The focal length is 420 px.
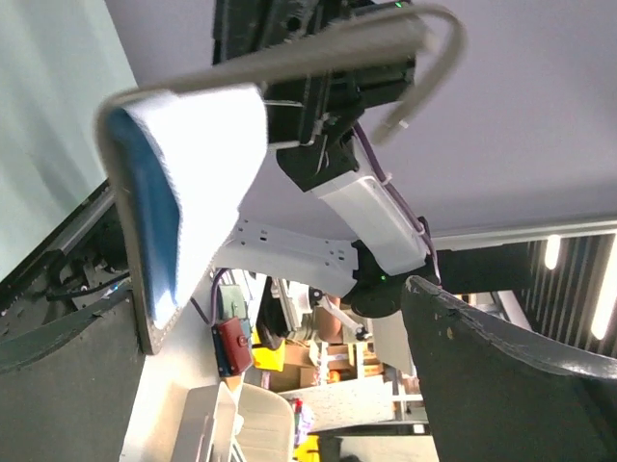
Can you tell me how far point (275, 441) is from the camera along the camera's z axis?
1408 millimetres

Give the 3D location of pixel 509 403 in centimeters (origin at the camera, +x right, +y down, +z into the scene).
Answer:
(3.8, 3.3, 8.1)

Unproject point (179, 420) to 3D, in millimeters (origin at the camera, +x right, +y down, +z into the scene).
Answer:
(-212, 311, 664)

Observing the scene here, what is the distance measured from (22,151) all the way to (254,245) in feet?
0.877

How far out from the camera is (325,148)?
0.354 m

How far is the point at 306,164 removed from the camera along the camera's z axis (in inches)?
14.10

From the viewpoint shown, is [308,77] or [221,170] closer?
[221,170]

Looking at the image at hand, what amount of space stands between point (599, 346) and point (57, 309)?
13.419 feet

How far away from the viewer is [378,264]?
496 millimetres

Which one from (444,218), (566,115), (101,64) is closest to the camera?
(101,64)

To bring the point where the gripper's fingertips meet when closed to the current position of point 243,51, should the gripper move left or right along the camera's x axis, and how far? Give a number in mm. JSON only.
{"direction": "left", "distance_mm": 22}

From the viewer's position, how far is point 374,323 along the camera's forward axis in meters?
1.174

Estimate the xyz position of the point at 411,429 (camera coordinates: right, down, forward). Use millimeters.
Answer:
(1019, 1991, 4194)

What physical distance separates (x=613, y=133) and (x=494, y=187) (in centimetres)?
19.5

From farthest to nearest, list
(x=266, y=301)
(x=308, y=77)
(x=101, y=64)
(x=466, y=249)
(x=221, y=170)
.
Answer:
(x=266, y=301)
(x=466, y=249)
(x=101, y=64)
(x=308, y=77)
(x=221, y=170)

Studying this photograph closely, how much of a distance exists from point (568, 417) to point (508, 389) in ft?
0.054

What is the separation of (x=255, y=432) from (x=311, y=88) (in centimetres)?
143.4

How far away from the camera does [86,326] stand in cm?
9.3

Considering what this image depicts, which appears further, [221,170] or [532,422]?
[221,170]

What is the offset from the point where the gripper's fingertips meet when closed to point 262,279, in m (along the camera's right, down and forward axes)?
(-0.133, 0.131, 1.133)

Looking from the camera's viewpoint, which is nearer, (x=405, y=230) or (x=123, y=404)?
(x=123, y=404)

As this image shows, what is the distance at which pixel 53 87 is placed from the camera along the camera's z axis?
467 millimetres

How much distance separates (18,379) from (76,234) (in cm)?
46.1

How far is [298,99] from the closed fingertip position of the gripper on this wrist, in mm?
132

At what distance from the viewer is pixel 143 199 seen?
0.112 metres

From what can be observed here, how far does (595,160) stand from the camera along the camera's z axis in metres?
0.741

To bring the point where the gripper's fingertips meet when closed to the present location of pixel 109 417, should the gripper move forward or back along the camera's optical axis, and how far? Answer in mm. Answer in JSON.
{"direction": "back", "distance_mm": 43}
